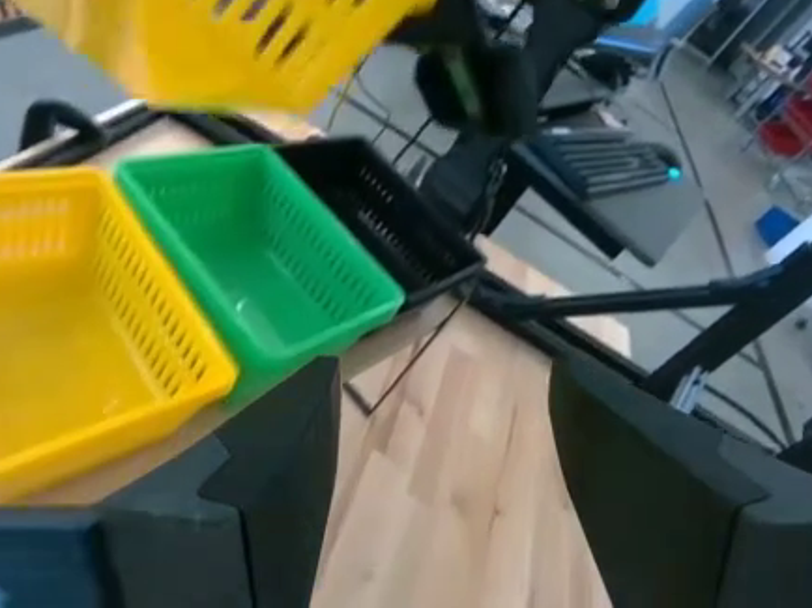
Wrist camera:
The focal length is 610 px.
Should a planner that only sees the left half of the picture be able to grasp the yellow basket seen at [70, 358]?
yes

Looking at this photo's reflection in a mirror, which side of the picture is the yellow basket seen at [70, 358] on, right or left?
right

